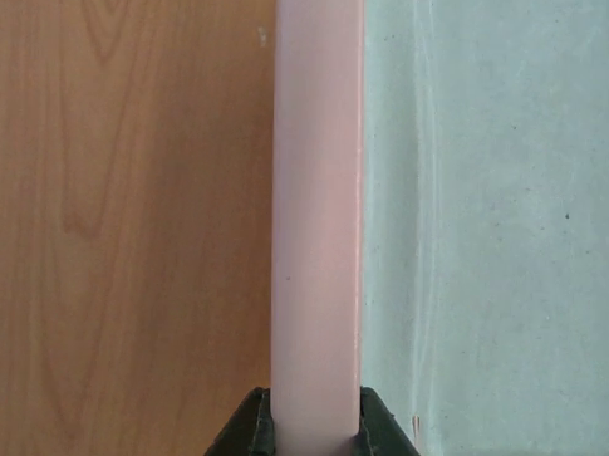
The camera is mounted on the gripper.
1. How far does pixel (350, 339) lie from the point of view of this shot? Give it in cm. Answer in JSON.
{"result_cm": 7.2}
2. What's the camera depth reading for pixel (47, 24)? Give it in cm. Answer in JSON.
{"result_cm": 26.5}
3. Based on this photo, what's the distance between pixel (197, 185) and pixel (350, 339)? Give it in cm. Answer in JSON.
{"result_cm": 17.7}
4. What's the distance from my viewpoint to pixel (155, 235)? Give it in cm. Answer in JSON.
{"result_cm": 24.2}
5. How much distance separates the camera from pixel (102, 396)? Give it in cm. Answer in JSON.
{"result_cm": 24.9}
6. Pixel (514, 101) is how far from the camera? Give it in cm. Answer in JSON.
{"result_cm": 14.6}
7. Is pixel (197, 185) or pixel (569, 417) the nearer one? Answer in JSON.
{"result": "pixel (569, 417)"}
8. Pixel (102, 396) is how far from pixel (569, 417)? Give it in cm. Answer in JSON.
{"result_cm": 21.4}
